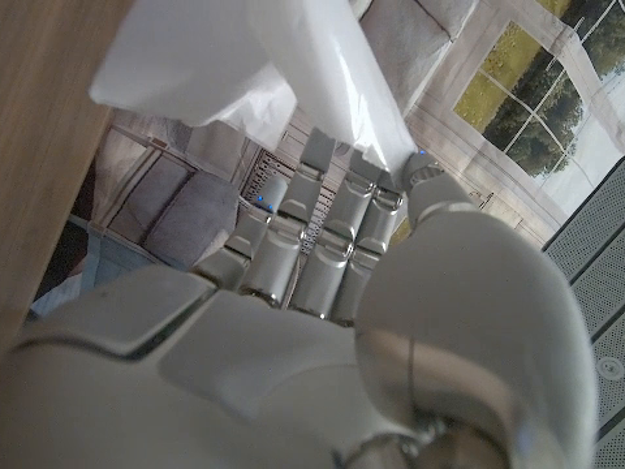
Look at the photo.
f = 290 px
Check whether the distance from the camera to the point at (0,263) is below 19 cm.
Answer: No
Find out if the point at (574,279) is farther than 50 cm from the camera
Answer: Yes
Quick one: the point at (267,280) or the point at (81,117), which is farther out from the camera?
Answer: point at (81,117)
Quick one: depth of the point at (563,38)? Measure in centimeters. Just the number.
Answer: 45.3
